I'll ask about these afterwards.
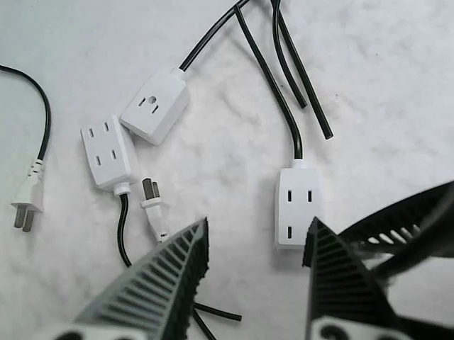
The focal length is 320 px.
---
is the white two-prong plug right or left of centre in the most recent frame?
left
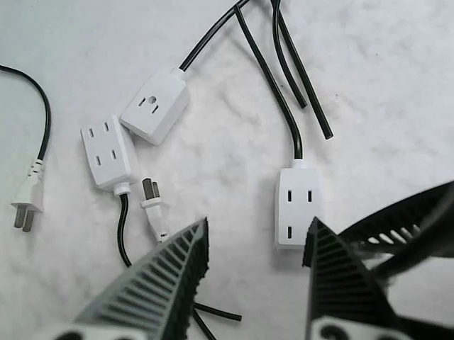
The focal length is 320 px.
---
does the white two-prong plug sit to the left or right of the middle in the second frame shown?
left
